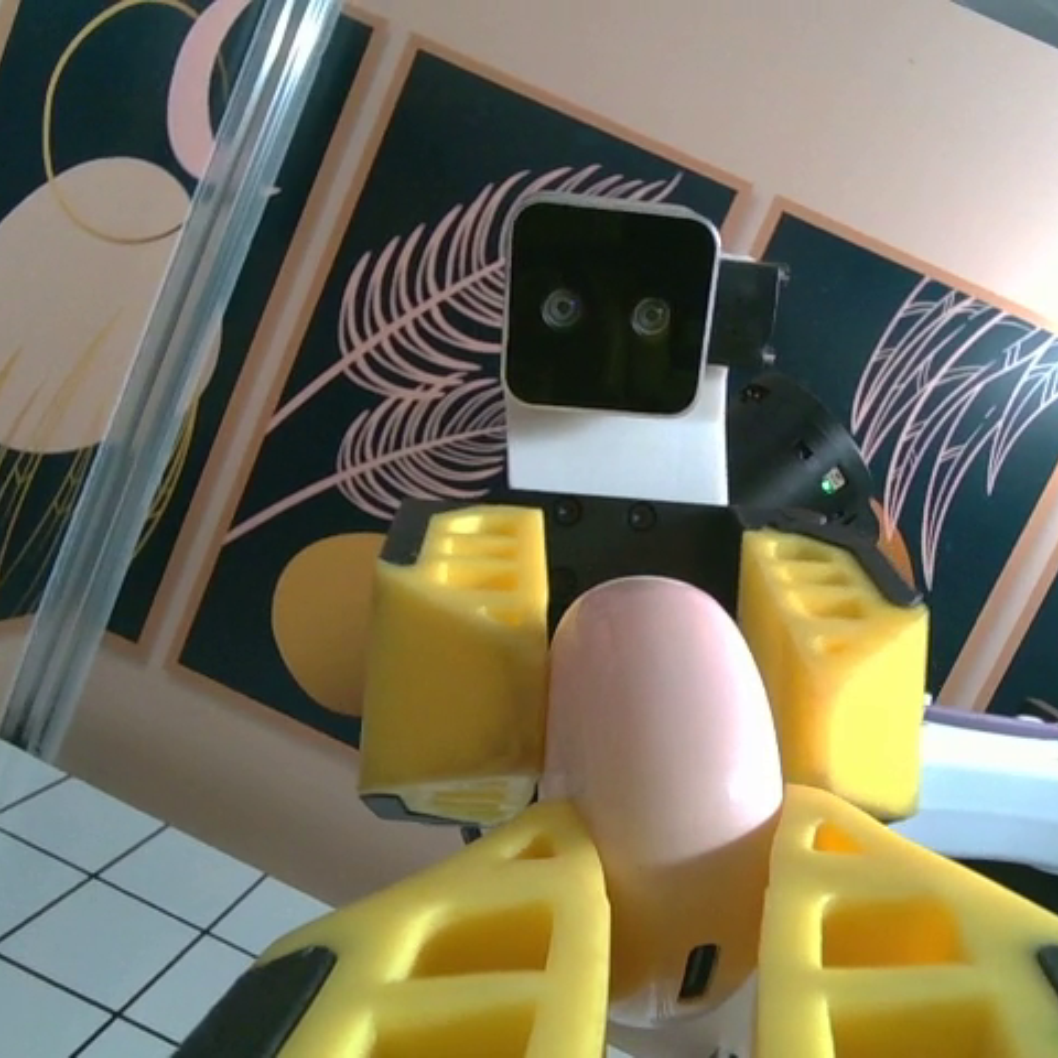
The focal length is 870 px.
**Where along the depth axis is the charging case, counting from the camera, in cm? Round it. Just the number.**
8

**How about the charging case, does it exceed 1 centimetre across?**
Yes.

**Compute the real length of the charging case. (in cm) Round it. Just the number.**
5

